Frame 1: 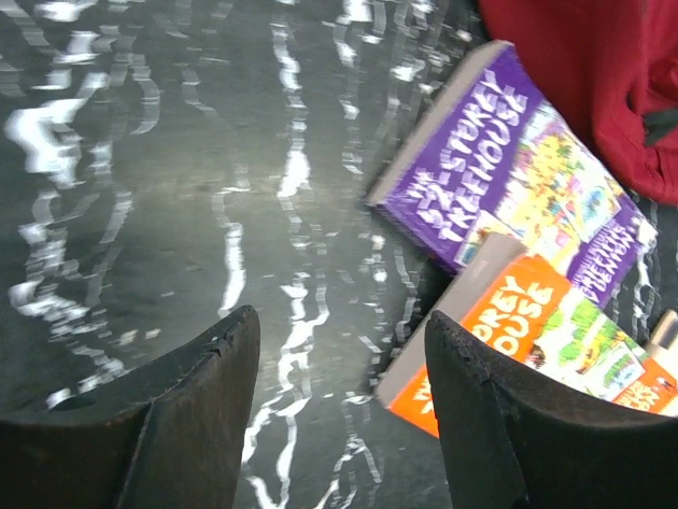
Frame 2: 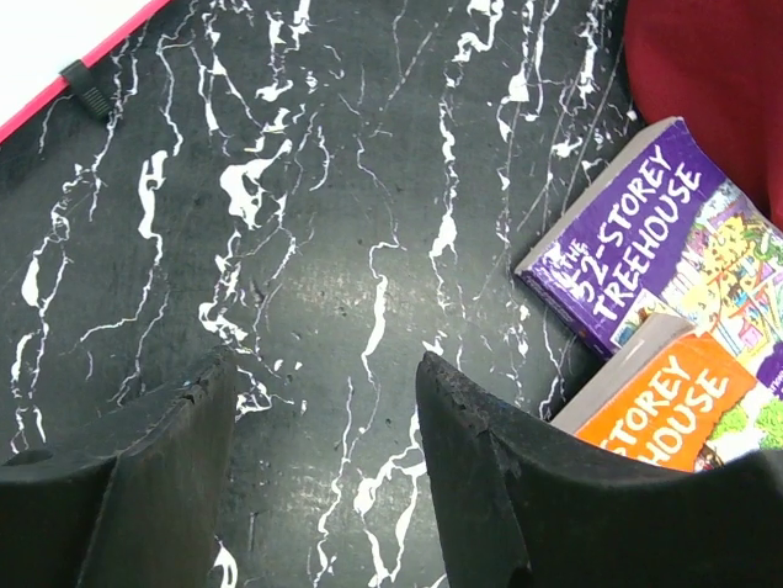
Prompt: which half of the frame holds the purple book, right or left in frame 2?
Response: right

